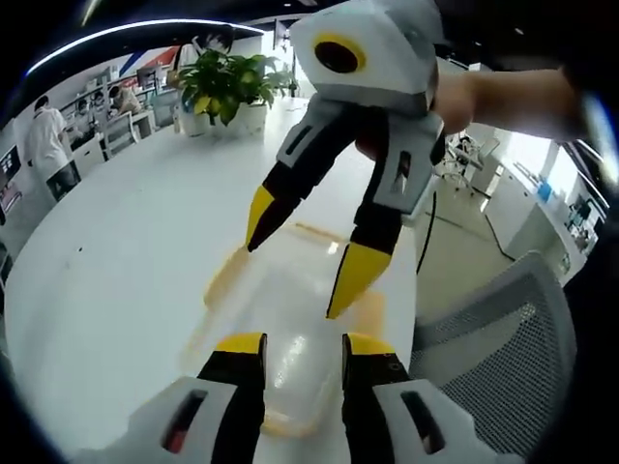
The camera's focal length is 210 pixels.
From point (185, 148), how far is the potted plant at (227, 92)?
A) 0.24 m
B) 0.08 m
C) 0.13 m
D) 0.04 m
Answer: A) 0.24 m
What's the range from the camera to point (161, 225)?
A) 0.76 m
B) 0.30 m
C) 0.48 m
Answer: B) 0.30 m
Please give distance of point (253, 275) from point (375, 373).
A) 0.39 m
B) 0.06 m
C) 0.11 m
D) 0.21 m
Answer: D) 0.21 m
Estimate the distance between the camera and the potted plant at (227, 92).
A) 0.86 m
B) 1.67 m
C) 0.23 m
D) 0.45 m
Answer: D) 0.45 m
